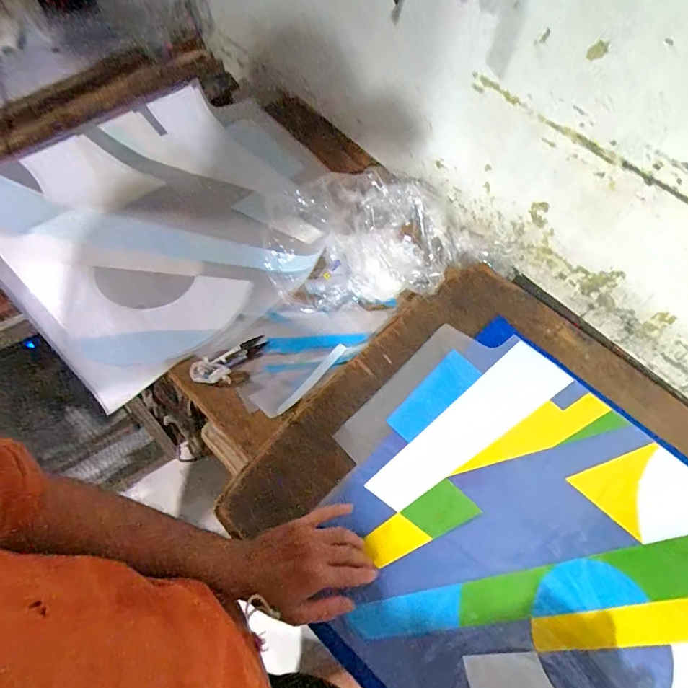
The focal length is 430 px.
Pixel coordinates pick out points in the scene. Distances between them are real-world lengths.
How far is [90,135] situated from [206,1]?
1.660 feet

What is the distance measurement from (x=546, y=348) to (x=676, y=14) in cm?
44.2

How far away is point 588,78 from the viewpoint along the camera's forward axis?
0.558 meters

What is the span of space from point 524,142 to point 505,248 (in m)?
0.202

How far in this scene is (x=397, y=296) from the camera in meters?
0.780

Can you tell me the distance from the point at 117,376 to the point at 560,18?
2.604ft

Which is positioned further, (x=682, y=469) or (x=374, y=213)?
(x=374, y=213)

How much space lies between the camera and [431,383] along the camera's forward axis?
65.9 cm

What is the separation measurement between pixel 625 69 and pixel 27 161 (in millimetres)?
895

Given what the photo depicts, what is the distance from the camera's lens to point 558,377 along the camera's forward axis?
68.3cm

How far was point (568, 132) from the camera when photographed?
620 mm

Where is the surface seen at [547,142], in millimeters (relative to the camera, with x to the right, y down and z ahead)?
(310, -308, 651)

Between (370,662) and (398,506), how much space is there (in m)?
0.177

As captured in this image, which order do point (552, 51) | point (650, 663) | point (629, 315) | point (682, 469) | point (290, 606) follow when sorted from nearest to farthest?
1. point (290, 606)
2. point (650, 663)
3. point (552, 51)
4. point (682, 469)
5. point (629, 315)

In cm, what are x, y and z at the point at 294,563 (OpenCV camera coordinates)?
(-5.4, 24.2, 47.0)

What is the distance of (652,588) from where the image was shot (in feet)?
1.828

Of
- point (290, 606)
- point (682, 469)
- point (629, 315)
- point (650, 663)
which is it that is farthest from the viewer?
point (629, 315)

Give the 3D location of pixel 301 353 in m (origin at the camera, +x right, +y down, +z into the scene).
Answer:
(-0.070, 0.016, 0.710)

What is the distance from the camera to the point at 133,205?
78.7 centimetres

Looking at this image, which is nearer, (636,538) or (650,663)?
(650,663)

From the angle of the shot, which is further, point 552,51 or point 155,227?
point 155,227

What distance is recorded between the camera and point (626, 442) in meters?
0.640

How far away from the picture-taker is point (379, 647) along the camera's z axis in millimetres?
508
